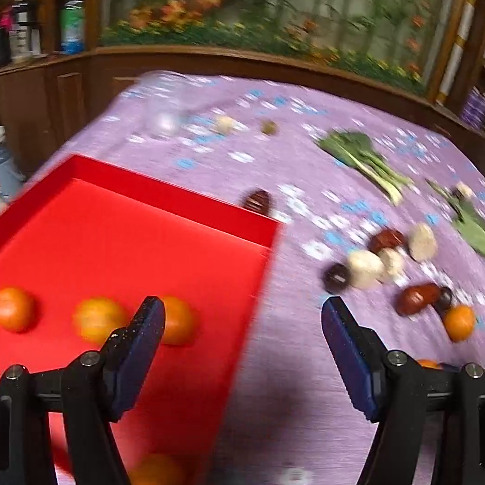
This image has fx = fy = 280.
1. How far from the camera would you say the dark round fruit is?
approximately 22.5 cm
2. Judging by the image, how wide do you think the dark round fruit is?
approximately 2.7 cm
